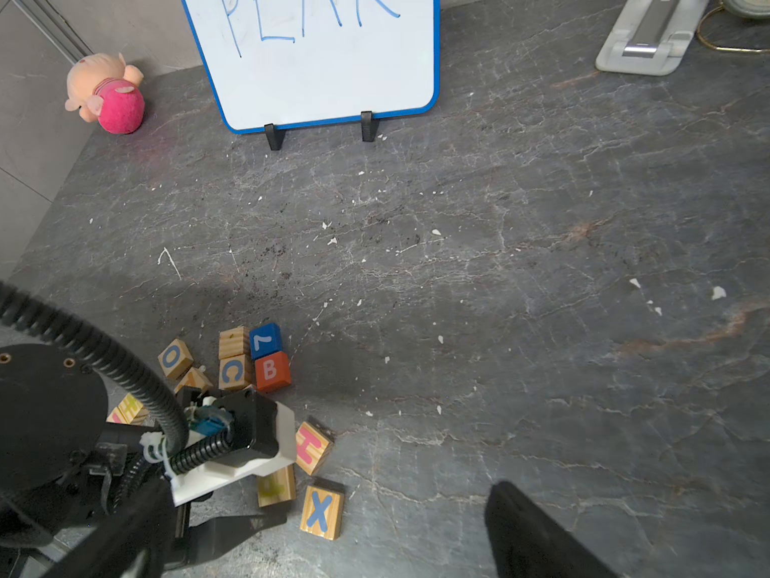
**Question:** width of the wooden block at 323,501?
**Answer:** 31 mm.

